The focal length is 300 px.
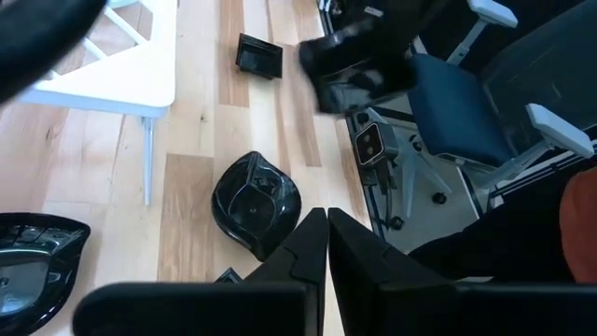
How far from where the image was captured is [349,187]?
0.377m

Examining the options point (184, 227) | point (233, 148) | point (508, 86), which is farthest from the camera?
point (508, 86)

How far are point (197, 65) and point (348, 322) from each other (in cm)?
36.2

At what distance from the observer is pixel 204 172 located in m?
0.308

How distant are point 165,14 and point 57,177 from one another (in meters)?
0.173

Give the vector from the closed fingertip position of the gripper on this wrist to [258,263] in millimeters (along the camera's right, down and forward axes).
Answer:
(-50, 69, 177)

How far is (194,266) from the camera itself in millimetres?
263

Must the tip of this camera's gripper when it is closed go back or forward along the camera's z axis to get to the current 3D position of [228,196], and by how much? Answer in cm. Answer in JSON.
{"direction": "forward", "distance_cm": 17.6}

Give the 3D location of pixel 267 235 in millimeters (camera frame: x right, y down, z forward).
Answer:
(-31, 61, 286)

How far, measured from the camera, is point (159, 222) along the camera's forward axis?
0.878ft

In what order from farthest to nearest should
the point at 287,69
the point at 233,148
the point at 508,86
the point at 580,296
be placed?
the point at 508,86, the point at 287,69, the point at 233,148, the point at 580,296

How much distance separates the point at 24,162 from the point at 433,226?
1.422 metres

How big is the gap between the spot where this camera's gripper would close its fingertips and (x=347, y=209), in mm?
257

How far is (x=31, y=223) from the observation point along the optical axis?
0.694 ft

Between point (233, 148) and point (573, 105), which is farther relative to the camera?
point (573, 105)

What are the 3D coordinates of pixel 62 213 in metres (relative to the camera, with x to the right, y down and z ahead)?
(-0.192, 0.034, 0.240)

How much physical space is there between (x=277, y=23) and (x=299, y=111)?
0.169 metres

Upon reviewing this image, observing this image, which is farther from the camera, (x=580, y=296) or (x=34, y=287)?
(x=34, y=287)

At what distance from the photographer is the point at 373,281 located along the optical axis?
0.197ft

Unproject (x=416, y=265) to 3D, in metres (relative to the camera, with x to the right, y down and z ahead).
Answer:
(0.025, 0.021, 0.066)

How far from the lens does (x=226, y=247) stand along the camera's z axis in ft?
0.925

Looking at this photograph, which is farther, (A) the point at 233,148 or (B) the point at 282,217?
(A) the point at 233,148

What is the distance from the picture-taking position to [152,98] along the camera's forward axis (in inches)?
5.95

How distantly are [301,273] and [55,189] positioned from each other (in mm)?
274

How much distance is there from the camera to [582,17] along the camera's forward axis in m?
1.024

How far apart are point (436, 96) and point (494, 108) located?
368mm

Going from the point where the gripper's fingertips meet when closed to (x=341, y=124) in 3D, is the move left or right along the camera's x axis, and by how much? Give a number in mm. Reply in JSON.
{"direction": "right", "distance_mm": 48}
